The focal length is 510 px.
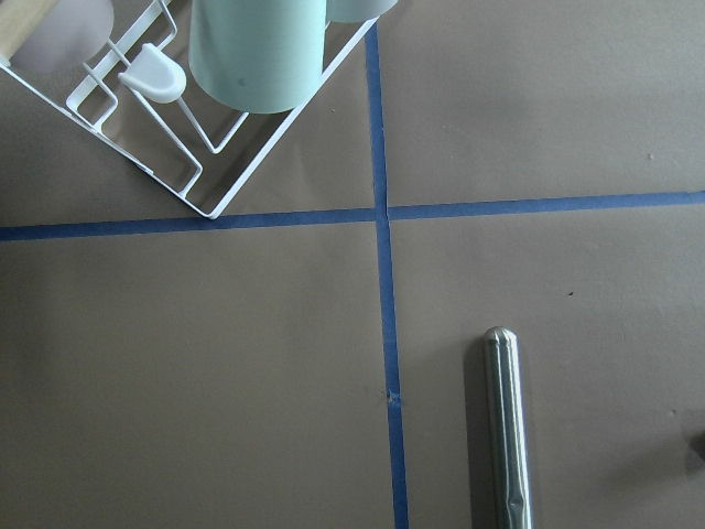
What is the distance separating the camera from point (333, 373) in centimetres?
36.8

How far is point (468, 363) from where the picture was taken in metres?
0.372

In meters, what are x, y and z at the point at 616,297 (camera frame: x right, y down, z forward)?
(0.195, 0.022, 0.380)

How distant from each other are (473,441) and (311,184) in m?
0.220

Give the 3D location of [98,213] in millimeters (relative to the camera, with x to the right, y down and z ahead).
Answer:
(-183, -39, 368)

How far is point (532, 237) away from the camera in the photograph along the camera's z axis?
38.0 centimetres

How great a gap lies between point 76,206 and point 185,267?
0.089 metres

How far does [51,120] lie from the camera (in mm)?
370

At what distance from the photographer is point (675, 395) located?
377 millimetres

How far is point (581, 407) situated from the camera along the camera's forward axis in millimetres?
374

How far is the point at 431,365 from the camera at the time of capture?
371mm

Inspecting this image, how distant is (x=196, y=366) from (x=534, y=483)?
0.258m

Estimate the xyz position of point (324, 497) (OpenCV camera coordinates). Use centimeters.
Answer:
(-2.0, 16.3, 36.3)

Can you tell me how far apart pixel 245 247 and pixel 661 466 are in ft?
1.130

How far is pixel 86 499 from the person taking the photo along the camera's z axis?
1.169ft

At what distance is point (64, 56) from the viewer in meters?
0.284

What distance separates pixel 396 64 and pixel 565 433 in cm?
29.9

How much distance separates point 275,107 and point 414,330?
18.3 centimetres
